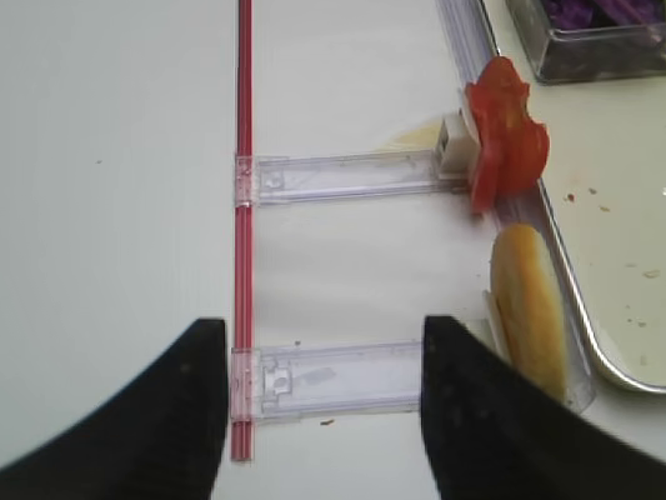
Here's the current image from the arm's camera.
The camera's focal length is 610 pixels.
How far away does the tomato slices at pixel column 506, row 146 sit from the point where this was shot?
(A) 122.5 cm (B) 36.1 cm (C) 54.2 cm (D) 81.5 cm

B

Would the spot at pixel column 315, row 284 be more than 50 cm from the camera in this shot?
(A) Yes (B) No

B

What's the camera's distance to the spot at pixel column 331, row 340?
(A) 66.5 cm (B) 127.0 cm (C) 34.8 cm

C

